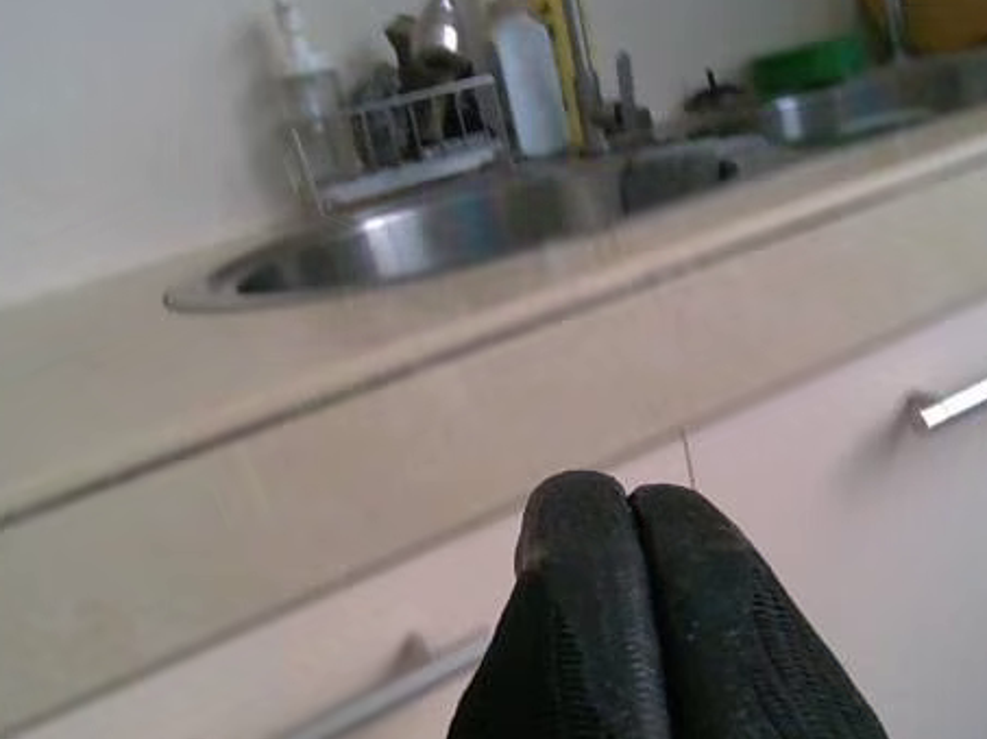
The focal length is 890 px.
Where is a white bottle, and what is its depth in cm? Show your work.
Location: (521, 42)
Edges: (495, 61), (552, 48)
Apparent size = sqrt((552 - 495)^2 + (61 - 48)^2) = 58 px
True size: about 6.0 cm
Depth = focal length * true size / apparent size = 890 * 6.0 / 58 = 92.1 cm
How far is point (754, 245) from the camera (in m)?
0.392
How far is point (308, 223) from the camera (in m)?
0.810
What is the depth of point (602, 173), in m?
0.799
